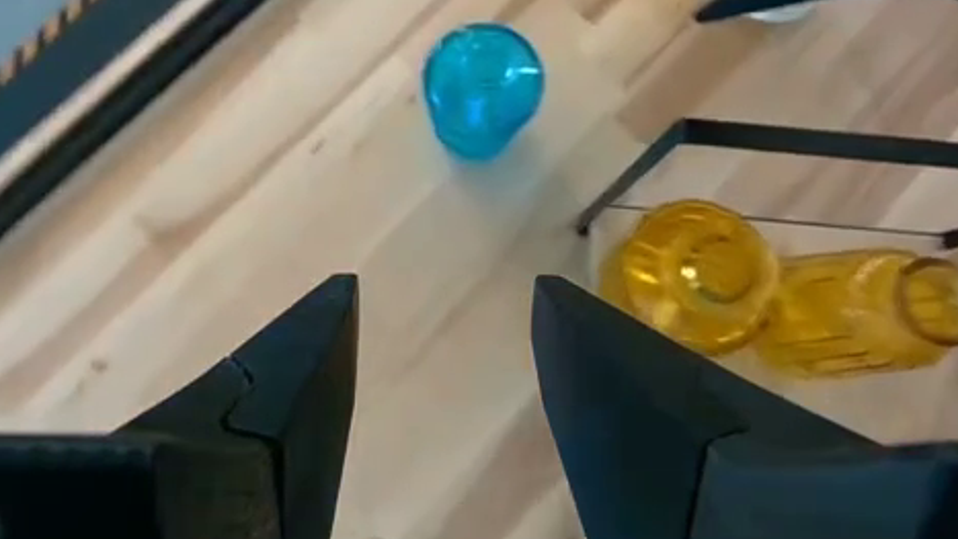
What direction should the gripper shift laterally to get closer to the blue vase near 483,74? Right.
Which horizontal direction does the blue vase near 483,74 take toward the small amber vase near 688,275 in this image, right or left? Right.
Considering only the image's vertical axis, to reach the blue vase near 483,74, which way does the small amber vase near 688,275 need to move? Up.
